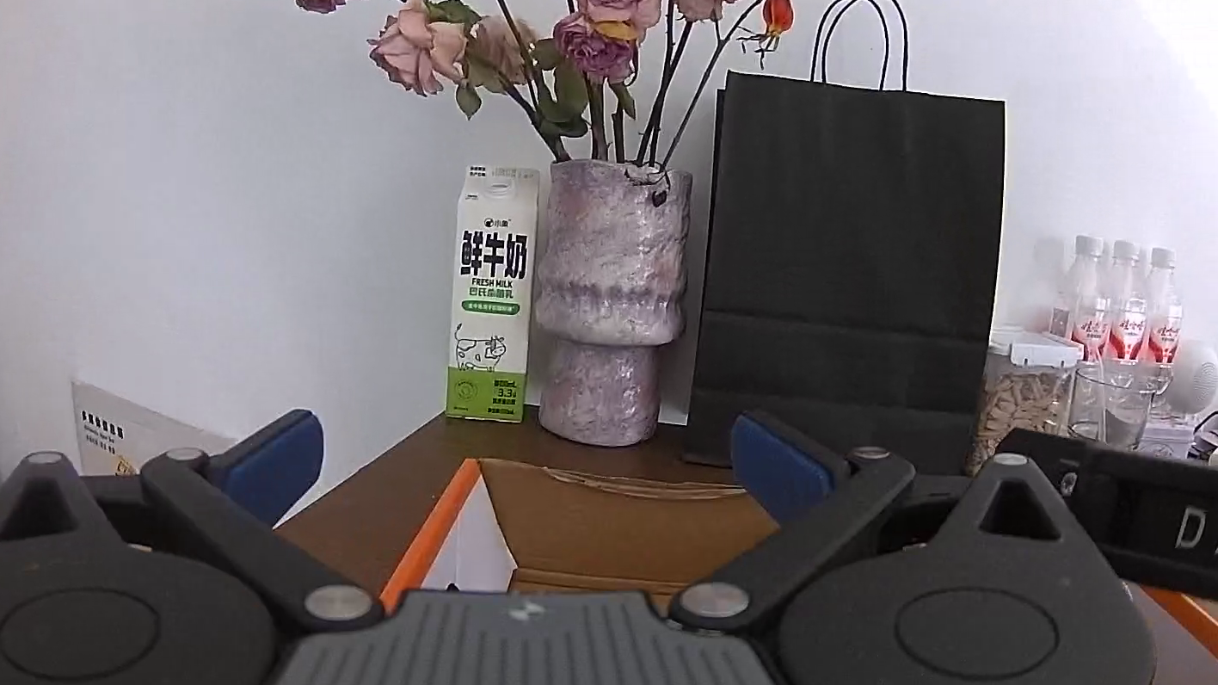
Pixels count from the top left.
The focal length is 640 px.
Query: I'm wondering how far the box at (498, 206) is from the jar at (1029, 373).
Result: 19.8 in.
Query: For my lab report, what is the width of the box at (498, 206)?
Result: 2.8 in.
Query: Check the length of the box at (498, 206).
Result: 9.1 in.
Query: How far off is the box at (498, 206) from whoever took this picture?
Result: 22.5 in.
